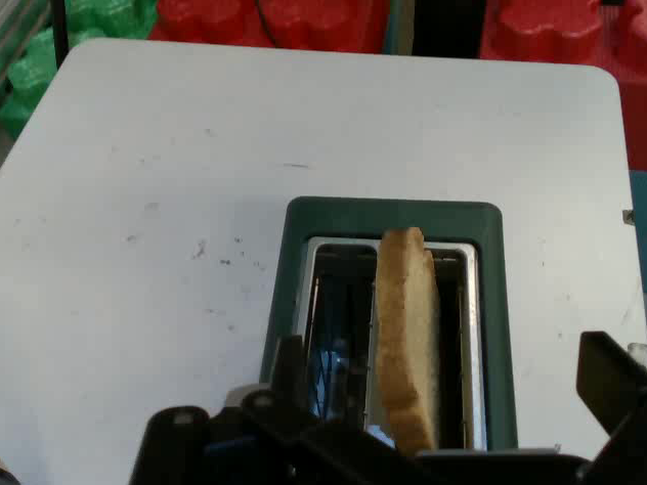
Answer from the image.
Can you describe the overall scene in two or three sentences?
A dark green two-slot toaster sits on a scuffed white tabletop, with a slice of bread standing upright in its right-hand slot. Black gripper parts reach in along the bottom of the view. Red and green bumpy objects can be seen beyond the far edge of the table.
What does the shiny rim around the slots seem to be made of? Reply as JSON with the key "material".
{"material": "metal"}
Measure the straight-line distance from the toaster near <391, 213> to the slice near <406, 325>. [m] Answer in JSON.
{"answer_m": 0.108}
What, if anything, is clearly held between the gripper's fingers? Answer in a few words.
Nothing clearly held
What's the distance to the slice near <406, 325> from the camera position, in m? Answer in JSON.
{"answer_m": 0.263}
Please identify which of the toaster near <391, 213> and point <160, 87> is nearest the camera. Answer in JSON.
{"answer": "toaster near <391, 213>"}
